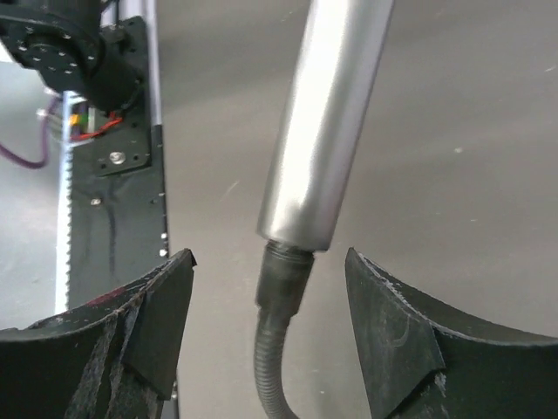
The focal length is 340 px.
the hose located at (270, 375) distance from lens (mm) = 152
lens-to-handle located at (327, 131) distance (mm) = 132
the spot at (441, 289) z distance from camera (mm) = 278
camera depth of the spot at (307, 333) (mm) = 295
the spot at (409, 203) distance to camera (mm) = 299
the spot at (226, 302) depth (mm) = 318
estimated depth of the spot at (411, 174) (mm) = 305
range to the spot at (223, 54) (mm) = 384
